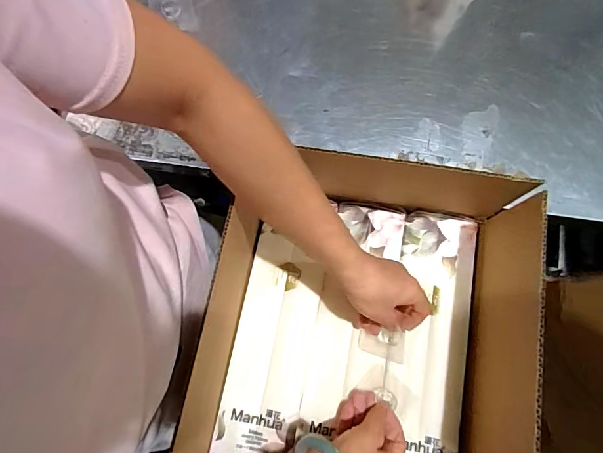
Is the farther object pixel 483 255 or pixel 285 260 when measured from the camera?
pixel 285 260

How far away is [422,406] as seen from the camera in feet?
1.448

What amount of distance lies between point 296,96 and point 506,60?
28.5 cm

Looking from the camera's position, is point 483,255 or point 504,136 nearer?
point 483,255

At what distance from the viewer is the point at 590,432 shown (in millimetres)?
433

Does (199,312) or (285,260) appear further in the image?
(285,260)

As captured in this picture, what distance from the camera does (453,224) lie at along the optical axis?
488 mm

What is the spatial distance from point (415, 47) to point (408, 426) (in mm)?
466

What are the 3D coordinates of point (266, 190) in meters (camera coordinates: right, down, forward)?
(-0.027, -0.029, 0.312)

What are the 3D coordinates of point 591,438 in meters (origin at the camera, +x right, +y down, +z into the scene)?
(0.311, 0.225, 0.432)

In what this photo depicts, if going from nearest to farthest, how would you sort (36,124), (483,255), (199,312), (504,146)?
(36,124), (199,312), (483,255), (504,146)

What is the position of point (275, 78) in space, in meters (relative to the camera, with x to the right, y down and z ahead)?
(-0.034, -0.193, 0.508)

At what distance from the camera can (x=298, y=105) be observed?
0.504m

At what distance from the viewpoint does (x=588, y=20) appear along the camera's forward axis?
515 millimetres

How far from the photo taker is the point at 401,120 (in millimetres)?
495

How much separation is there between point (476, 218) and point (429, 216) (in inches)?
2.30

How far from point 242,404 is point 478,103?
0.461 metres

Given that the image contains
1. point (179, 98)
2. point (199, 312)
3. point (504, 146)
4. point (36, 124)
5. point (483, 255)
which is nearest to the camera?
point (36, 124)

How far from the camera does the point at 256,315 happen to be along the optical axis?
0.478 meters

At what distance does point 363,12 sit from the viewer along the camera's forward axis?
53.1 cm

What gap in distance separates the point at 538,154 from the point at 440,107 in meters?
0.132

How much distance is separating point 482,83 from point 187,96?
0.407m

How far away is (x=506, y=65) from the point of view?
1.669ft
